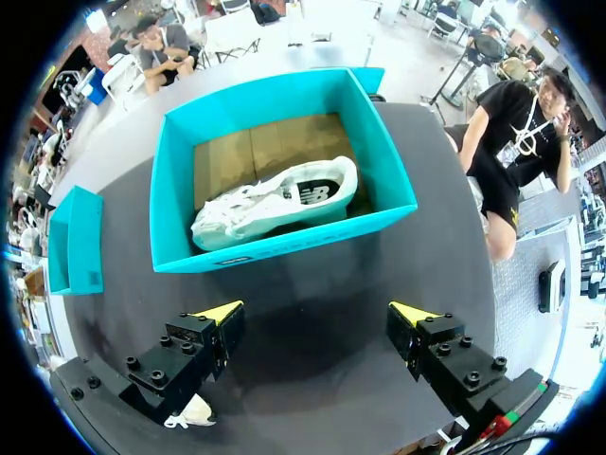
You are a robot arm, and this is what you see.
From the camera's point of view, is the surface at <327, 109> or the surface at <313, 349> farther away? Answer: I'd go with the surface at <327, 109>.
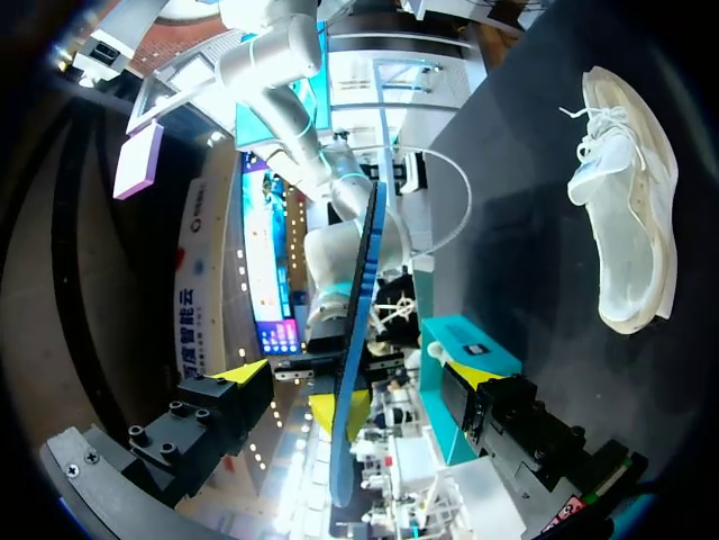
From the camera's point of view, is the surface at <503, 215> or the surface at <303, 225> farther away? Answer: I'd go with the surface at <303, 225>.
